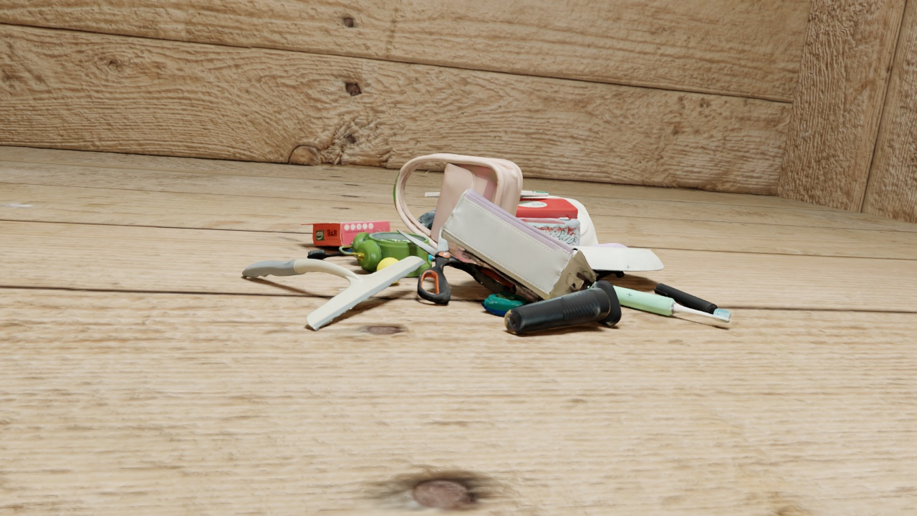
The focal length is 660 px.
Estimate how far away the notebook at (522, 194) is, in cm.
134.2
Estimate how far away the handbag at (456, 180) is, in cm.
117.1
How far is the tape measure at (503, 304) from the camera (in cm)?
90.0
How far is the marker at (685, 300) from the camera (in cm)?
102.1
